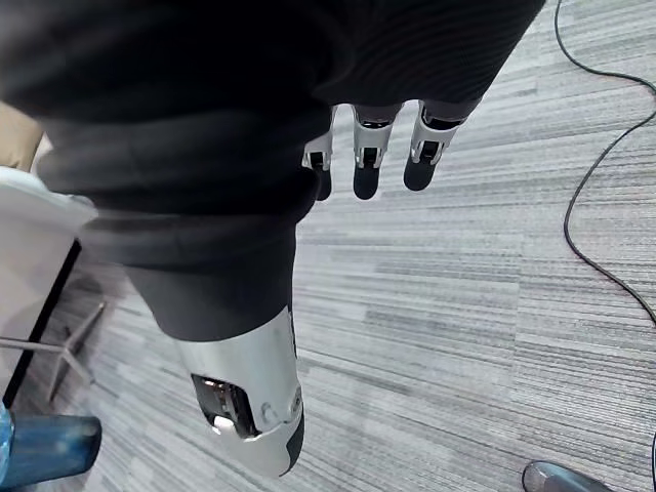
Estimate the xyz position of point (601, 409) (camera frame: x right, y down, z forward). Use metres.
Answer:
(0.424, 0.230, 0.462)

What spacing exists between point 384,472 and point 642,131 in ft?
2.602

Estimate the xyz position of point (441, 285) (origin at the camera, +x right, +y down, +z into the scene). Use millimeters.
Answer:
(252, 58, 650)

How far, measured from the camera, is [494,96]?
74.1 cm

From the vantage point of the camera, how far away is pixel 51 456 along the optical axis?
93.0cm

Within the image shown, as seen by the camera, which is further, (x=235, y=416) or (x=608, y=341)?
(x=608, y=341)

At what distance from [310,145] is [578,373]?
0.597m

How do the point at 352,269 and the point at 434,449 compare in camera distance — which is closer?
the point at 434,449

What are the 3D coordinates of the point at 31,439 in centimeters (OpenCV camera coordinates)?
(-86.8, 54.2, 89.7)

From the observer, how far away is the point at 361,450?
2.014ft

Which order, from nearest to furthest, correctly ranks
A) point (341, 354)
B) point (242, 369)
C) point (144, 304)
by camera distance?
point (242, 369) → point (341, 354) → point (144, 304)

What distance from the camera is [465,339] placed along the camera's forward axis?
59.0 cm

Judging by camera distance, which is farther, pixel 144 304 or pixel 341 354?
pixel 144 304

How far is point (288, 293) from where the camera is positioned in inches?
2.70

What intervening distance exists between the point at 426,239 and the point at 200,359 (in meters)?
0.695

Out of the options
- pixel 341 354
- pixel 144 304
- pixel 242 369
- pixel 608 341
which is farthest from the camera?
pixel 144 304

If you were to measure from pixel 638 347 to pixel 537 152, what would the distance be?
15.87 inches

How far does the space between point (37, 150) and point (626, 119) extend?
6.417ft

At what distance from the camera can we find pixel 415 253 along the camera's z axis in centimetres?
70.5

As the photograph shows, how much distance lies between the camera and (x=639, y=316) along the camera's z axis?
47.9 centimetres

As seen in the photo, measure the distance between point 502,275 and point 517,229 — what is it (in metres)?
0.100

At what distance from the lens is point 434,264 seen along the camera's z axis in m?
0.674

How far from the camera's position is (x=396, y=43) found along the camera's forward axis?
0.062 m
